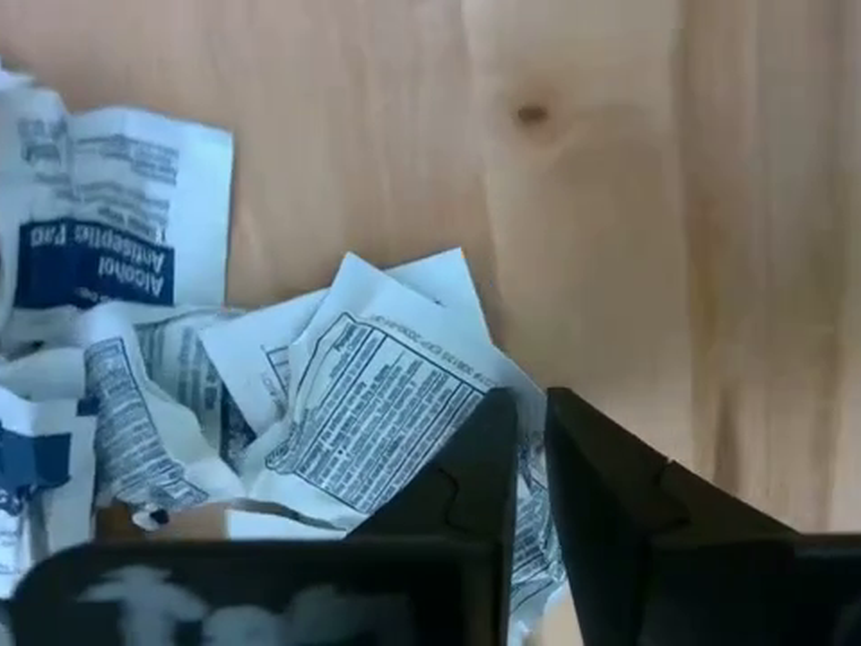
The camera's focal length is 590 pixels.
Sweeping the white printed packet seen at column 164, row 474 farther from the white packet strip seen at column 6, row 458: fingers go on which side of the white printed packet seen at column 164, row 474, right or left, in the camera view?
Left
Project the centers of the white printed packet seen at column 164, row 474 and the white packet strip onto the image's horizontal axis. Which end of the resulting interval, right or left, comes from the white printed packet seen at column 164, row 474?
Right
